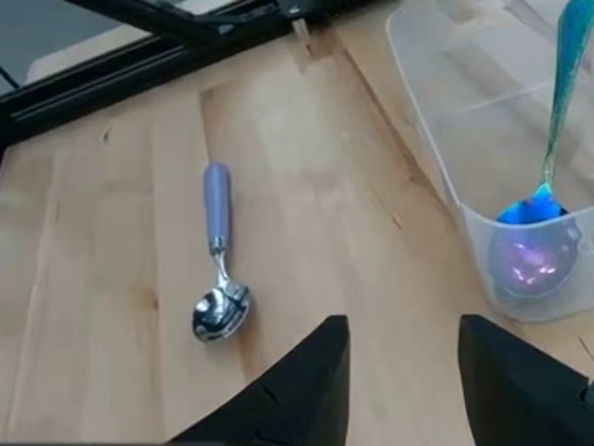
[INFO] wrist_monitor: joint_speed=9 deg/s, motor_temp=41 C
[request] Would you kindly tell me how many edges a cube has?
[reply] Twelve edges
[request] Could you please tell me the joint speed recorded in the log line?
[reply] The recorded joint speed is 9 deg/s.
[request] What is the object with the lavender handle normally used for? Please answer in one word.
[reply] Eating
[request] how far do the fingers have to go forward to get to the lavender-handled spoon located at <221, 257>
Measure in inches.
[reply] Around 8.2 in.
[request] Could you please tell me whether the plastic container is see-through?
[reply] Yes, it is.
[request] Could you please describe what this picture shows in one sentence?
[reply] A spoon with a lavender handle lies on a wooden surface beside a clear plastic container holding a shiny blue-green spoon, with two black gripper fingers in the foreground.
